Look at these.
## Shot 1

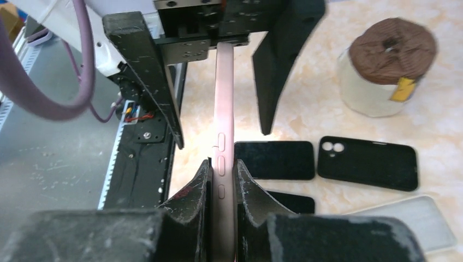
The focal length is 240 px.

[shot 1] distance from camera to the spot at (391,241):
0.03 m
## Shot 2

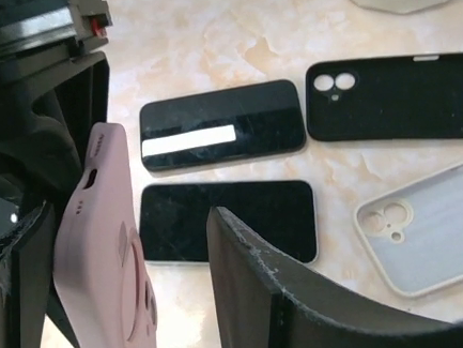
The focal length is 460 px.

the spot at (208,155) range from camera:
0.42 m
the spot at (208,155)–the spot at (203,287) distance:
0.11 m
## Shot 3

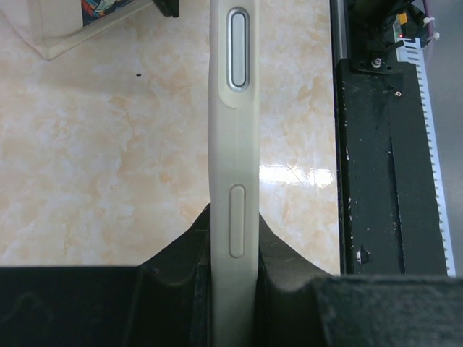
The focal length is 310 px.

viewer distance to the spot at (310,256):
0.36 m
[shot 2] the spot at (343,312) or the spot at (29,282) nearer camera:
the spot at (343,312)
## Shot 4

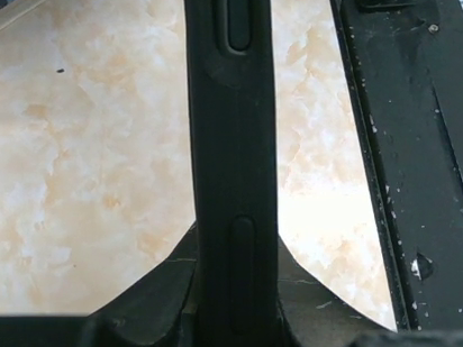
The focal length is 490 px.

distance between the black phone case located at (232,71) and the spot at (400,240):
0.34 m
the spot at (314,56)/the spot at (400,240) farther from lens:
the spot at (314,56)
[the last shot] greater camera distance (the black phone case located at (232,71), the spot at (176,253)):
the spot at (176,253)
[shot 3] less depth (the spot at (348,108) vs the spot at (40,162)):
the spot at (40,162)
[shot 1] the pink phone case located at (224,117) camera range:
0.14 m
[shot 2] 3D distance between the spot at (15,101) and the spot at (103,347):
0.10 m
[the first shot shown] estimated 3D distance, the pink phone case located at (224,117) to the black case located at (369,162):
0.35 m
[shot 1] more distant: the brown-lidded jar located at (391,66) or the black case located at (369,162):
the black case
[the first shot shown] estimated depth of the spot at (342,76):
0.43 m
